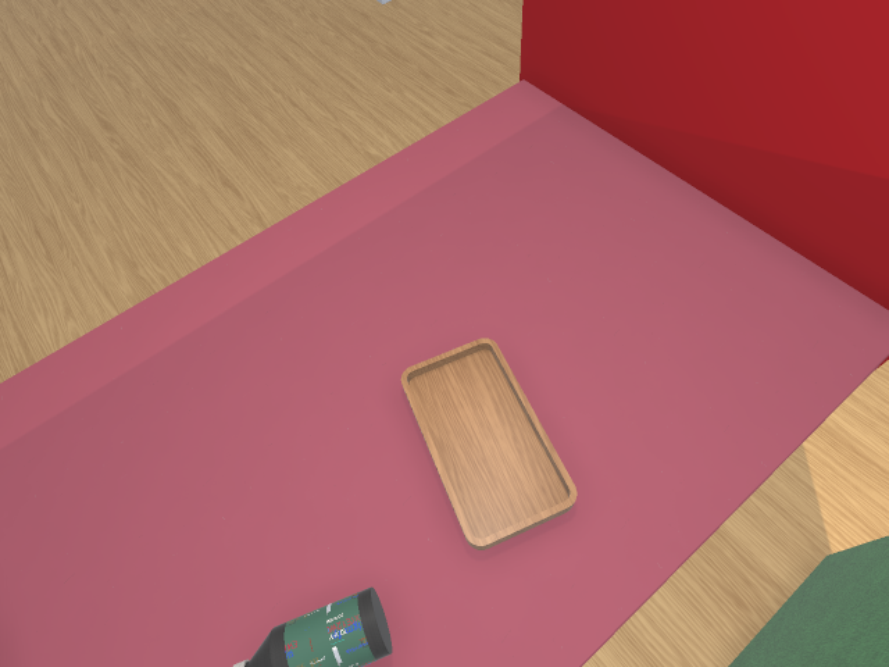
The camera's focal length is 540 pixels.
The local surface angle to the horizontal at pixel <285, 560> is 0°.
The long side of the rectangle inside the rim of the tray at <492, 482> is 0.238 metres.
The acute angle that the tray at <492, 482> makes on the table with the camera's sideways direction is 67°.
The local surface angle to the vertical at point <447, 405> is 90°.
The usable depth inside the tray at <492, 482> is 0.019 metres.
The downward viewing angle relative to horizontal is 58°.
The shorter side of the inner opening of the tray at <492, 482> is 0.127 metres.
